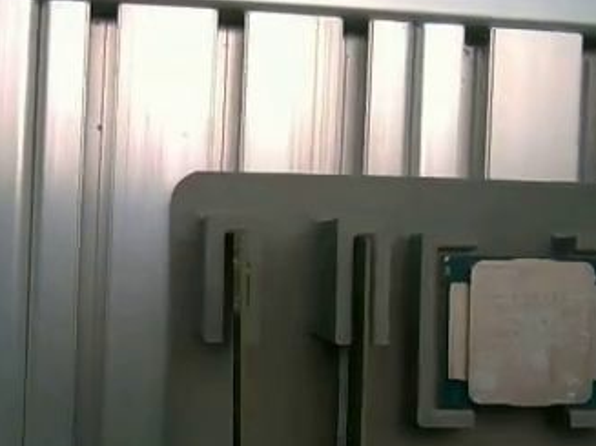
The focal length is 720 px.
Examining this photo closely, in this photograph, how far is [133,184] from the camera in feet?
0.725

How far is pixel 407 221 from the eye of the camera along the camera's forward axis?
0.231 m

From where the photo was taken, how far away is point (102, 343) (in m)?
0.216

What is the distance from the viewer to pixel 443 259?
0.222 m

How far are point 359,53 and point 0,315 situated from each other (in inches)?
5.59

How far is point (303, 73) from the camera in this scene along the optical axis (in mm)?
235

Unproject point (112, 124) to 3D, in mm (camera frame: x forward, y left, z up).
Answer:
(223, 58, 31)

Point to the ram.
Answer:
(239, 372)

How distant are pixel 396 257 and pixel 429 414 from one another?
0.048 meters

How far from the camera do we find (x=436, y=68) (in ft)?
0.802

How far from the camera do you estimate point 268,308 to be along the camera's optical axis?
22.1cm

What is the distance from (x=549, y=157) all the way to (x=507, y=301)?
5.6 centimetres

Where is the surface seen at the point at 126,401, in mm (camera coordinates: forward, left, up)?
(215, 53, -55)

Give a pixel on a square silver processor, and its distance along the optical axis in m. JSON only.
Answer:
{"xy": [525, 334], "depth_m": 0.222}

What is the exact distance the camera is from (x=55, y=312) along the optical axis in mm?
213

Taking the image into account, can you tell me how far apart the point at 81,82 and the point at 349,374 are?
12.1 centimetres
